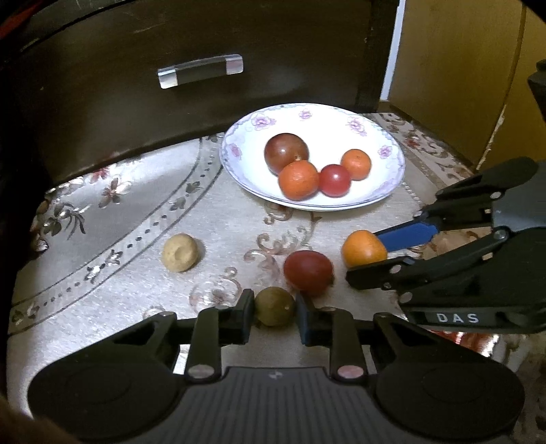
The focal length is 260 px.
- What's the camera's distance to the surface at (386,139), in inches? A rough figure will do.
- 9 in.
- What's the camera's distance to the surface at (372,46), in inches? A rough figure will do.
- 10 in.
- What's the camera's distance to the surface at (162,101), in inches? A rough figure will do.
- 9 in.
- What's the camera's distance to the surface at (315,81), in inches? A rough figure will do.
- 11 in.
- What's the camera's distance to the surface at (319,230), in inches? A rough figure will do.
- 8 in.
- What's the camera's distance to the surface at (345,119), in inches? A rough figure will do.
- 11 in.
